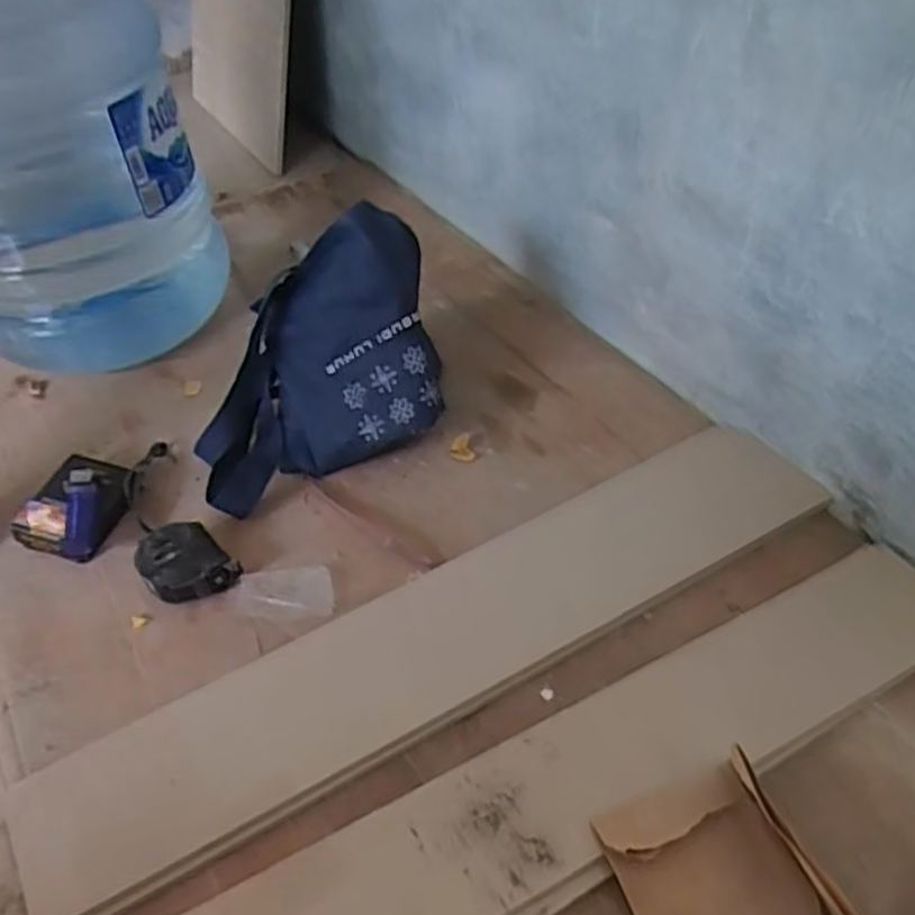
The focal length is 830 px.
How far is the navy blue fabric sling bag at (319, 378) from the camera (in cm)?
66.6
